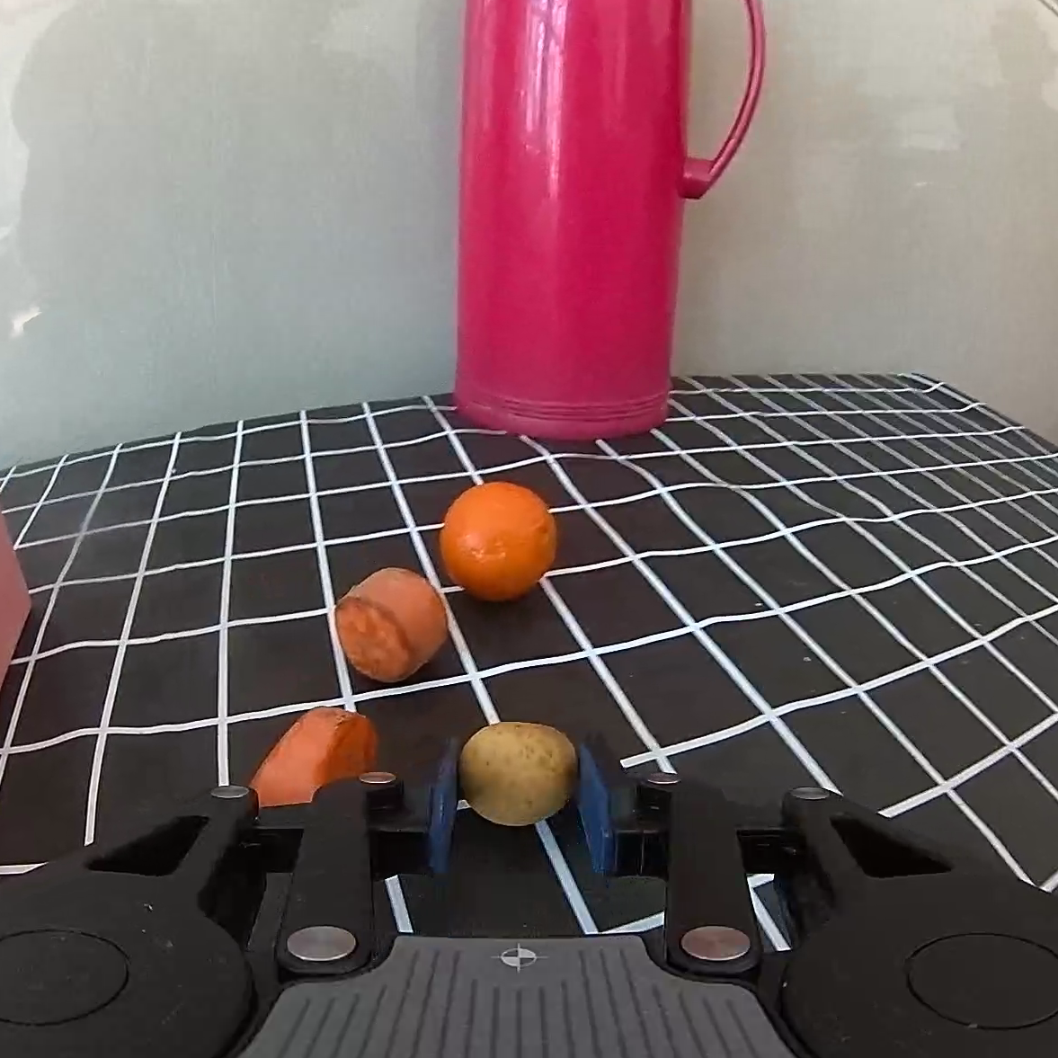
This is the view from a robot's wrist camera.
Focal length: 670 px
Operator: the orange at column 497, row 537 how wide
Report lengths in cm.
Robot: Close to 3.8 centimeters.
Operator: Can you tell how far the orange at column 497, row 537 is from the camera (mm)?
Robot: Close to 214 millimeters.
